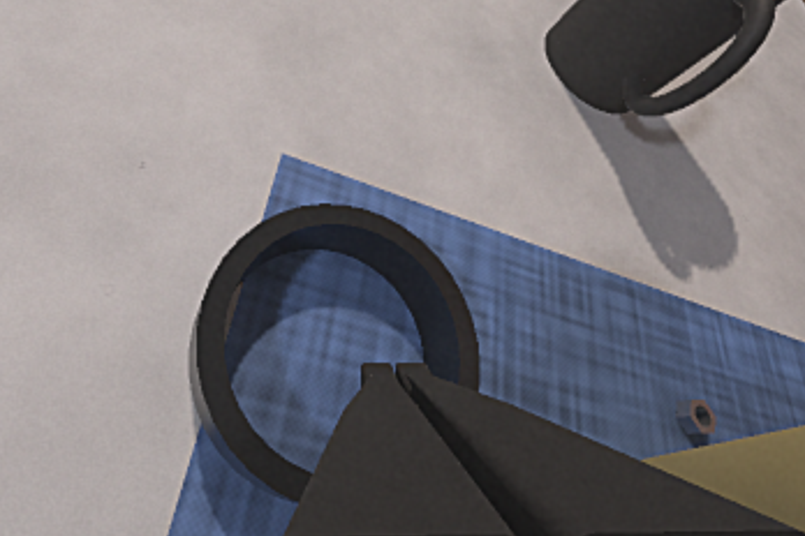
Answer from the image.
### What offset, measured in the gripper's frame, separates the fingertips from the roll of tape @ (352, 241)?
0.4 in left, 1.6 in up, 1.6 in forward

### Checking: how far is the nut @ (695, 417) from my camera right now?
8.0 in

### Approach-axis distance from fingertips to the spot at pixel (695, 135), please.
6.6 in

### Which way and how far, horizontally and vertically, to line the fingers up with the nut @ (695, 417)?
5.2 in right, 1.3 in down

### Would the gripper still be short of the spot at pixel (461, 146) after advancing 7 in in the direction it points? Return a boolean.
false

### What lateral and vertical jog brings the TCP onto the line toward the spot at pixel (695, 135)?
8.3 in right, 3.9 in up

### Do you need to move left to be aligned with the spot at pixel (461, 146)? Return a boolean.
false

